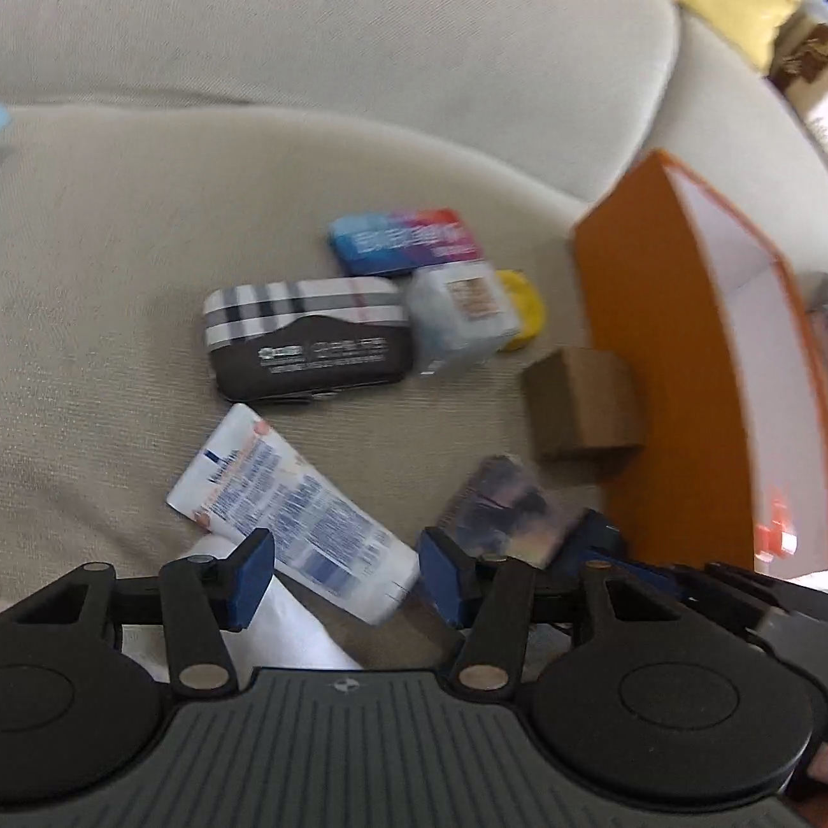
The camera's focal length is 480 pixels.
To line the white tube @ (293,516) up vertically with the grey cube @ (462,313) in the picture, must the white tube @ (293,516) slide to the right?

Yes.

Which side of the orange box @ (681,357) would you tap to send it away from the middle of the picture, left or right?

Left.

